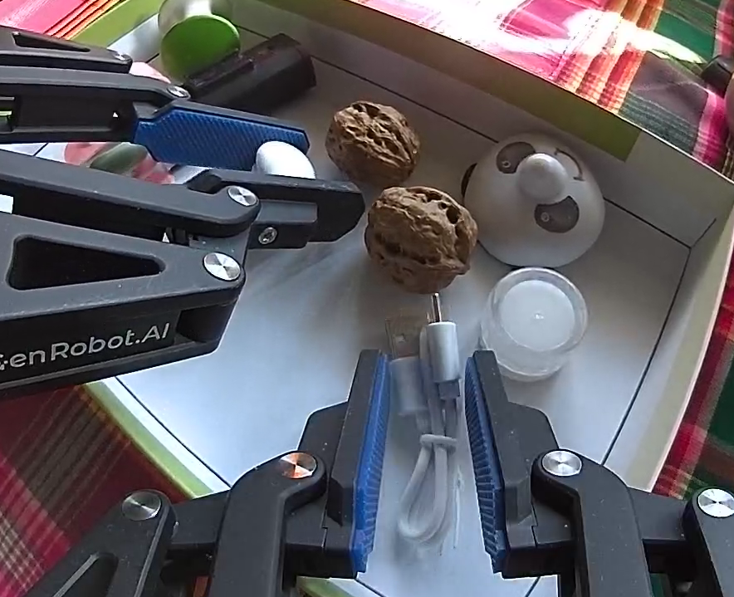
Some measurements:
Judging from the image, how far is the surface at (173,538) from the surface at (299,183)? 9.0 centimeters
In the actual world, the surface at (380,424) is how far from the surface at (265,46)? 14.3 centimeters
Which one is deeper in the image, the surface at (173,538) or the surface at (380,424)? the surface at (380,424)
